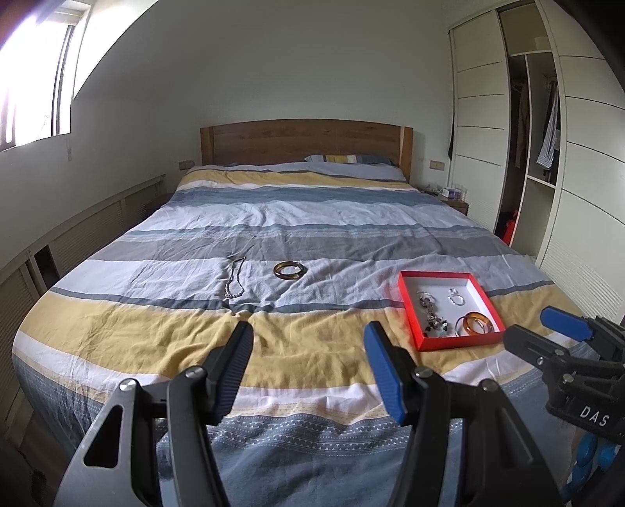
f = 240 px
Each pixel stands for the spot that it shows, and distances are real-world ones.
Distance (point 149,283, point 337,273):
48.2 centimetres
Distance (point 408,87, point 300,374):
239.0 centimetres
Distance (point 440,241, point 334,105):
162.6 centimetres
